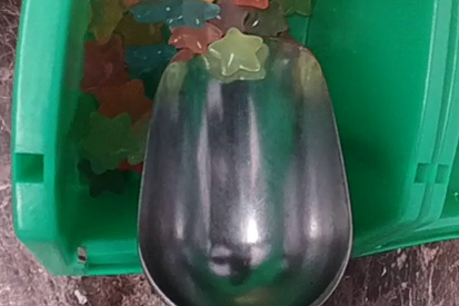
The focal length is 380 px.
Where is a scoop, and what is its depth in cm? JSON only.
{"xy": [246, 211], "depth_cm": 8.8}
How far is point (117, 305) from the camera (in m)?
0.171
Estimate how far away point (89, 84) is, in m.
0.129
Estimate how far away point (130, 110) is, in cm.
13.8
